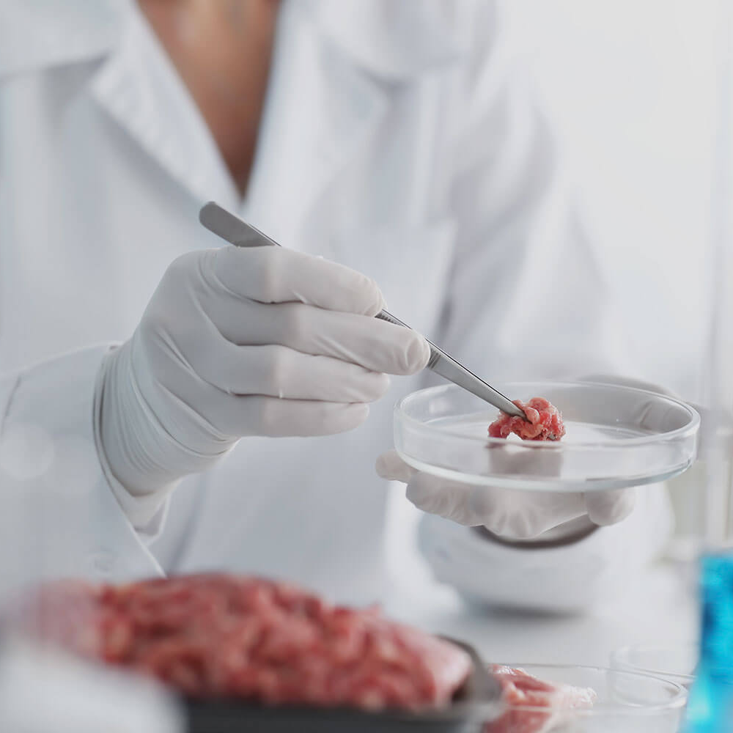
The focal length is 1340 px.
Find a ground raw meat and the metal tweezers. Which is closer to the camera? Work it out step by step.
Ground raw meat: pixel (253, 643), depth ≈ 33.7 cm
Metal tweezers: pixel (436, 360), depth ≈ 47.3 cm
Comparison: 33.7 < 47.3
Answer: ground raw meat
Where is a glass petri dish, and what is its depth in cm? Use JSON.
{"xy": [561, 465], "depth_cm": 40.0}
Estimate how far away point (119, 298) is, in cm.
63.6
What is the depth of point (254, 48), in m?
0.695
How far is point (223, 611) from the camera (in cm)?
34.4
